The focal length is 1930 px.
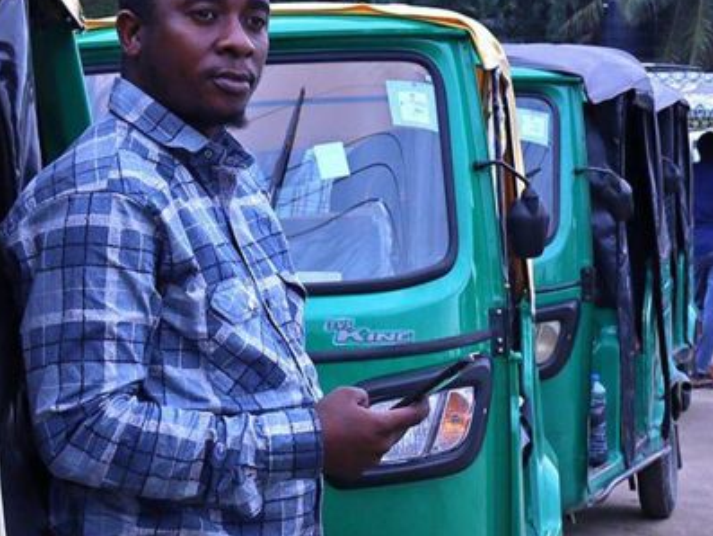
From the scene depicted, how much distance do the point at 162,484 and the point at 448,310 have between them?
2618mm

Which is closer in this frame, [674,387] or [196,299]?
[196,299]

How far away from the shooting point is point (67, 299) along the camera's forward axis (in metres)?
2.40

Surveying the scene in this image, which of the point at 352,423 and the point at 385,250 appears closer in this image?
the point at 352,423

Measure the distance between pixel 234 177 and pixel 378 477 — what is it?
87.3 inches

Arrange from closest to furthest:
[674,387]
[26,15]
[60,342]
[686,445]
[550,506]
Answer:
[60,342]
[26,15]
[550,506]
[674,387]
[686,445]

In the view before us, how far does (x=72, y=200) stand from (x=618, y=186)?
5.42 m

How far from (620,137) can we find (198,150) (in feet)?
21.5

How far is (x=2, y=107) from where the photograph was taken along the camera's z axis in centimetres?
278

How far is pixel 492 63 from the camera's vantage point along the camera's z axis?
5481 mm

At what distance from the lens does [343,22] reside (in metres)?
5.26

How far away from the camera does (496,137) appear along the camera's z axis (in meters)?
5.51

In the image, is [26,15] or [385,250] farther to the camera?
[385,250]

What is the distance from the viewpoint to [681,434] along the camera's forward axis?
12312 millimetres

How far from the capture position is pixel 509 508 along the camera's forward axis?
5178 millimetres

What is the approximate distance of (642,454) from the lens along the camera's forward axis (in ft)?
28.6

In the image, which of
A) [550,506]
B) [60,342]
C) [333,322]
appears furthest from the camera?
[550,506]

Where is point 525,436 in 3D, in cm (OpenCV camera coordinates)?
(50, 50, 572)

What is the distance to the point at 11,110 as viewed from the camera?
9.27ft

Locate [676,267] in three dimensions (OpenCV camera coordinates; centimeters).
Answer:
(185, 0, 1133)

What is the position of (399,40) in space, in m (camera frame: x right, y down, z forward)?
(0.12, -0.61, 5.28)

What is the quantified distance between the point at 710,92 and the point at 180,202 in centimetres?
1712

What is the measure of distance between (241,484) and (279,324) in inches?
9.8
